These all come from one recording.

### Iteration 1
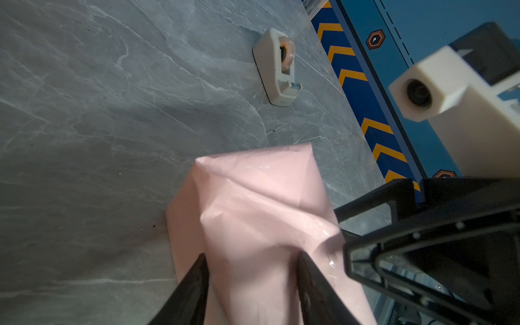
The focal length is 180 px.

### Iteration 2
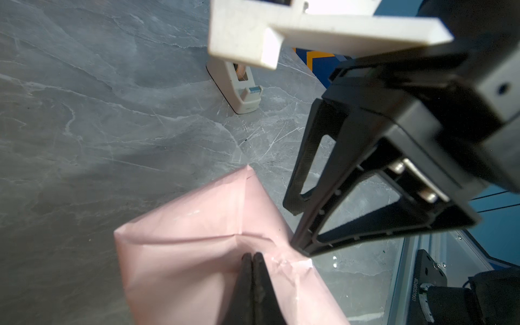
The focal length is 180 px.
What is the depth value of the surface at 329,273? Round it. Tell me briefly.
Roughly 10 inches from the viewpoint.
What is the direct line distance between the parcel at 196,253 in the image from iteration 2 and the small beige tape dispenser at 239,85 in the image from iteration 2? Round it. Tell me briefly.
Approximately 11 inches.
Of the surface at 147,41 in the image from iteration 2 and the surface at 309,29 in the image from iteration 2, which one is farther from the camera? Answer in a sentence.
I think the surface at 147,41 in the image from iteration 2.
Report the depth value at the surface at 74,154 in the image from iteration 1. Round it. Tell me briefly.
6 inches from the camera.
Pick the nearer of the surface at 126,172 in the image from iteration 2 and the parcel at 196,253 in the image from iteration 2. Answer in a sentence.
The parcel at 196,253 in the image from iteration 2 is closer.
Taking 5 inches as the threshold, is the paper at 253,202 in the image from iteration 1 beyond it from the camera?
no
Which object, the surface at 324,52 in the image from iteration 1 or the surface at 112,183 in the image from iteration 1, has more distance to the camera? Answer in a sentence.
The more distant is the surface at 324,52 in the image from iteration 1.
